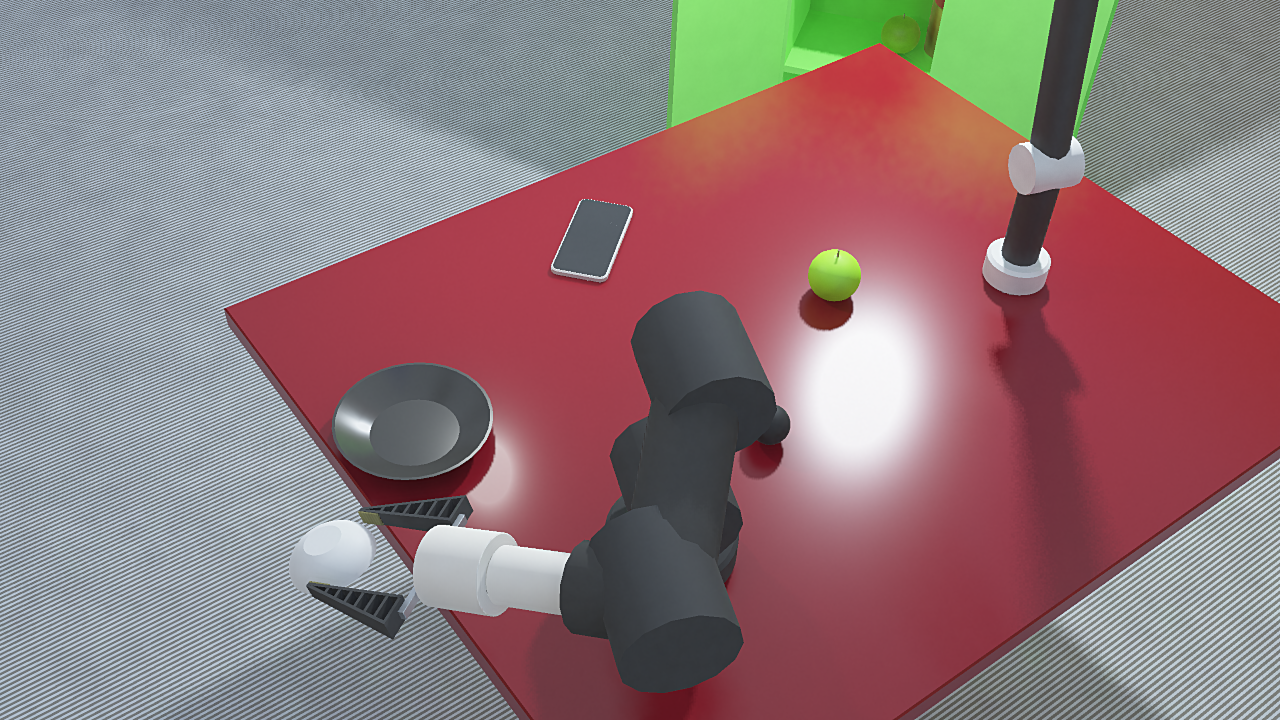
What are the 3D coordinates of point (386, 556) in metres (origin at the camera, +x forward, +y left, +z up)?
(2.063, 0.386, -0.299)

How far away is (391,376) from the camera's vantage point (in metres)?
1.44

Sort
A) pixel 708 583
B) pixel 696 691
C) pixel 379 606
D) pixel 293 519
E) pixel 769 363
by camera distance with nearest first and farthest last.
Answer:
pixel 708 583, pixel 379 606, pixel 696 691, pixel 769 363, pixel 293 519

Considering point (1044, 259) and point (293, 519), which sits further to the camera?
point (293, 519)

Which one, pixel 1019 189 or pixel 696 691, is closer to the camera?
pixel 696 691

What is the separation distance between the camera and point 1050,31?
4.614 feet

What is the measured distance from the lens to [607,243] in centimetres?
162.6

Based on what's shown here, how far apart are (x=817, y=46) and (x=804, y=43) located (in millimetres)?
27

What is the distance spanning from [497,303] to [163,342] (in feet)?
3.48

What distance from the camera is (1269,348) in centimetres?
154.2

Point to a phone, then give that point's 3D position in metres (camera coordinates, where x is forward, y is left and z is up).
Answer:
(592, 240), at (1.629, 0.057, 0.144)

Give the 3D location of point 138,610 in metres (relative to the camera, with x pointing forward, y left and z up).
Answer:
(1.980, 0.734, -0.366)

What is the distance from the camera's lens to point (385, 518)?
1.20 metres

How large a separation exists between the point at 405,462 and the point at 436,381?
10.8 cm

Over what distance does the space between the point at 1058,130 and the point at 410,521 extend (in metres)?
0.80

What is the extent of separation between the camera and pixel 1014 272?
157.0 cm

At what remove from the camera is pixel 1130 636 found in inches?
78.71

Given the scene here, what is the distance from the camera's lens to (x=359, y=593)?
112.6 cm
